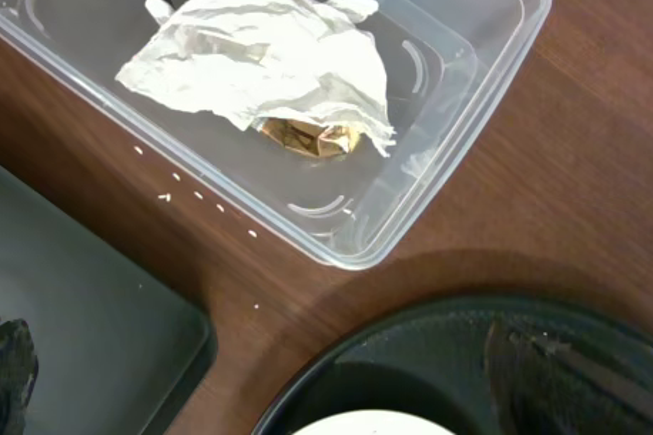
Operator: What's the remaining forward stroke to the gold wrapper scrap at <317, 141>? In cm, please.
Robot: 21 cm
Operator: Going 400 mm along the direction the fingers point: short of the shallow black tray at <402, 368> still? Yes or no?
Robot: no
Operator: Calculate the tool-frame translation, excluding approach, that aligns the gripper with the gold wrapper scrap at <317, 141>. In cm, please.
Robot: 3 cm to the right, 4 cm down
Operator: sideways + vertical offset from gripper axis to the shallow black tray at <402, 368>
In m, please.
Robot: 0.09 m to the right, 0.18 m down
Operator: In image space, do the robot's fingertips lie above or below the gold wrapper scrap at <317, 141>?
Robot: below
